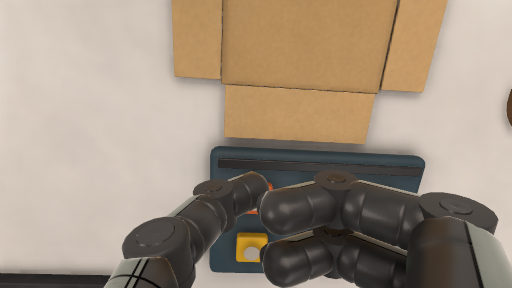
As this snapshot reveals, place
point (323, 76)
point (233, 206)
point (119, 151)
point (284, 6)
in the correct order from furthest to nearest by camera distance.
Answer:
point (119, 151)
point (323, 76)
point (284, 6)
point (233, 206)

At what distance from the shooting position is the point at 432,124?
11.56 inches

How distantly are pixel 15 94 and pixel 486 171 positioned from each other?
577mm

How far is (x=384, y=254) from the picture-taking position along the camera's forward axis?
0.08 m

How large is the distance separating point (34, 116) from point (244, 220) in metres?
0.27

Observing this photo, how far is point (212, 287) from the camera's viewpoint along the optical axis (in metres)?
0.36

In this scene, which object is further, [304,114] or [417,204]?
[304,114]

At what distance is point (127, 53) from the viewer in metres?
0.26

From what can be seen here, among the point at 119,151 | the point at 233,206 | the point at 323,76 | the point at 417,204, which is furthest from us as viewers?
the point at 119,151

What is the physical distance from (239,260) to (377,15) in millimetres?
319

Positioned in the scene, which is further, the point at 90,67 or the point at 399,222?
the point at 90,67

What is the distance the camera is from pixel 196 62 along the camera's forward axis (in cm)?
25.5

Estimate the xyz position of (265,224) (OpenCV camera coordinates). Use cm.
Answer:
(0.3, 2.7, 8.0)

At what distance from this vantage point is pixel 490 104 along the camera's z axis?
28.9 cm

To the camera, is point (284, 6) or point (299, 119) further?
point (299, 119)

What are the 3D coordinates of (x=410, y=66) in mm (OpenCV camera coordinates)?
(170, -85, 265)

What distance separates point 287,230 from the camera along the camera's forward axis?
0.08 meters

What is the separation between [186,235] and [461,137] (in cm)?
35.8

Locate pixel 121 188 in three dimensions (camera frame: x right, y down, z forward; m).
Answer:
(-0.170, 0.056, 0.304)

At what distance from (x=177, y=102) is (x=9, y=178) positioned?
0.759ft

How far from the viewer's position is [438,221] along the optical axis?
0.204ft

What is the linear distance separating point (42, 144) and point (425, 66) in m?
0.45

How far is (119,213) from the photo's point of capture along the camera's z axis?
12.40 inches
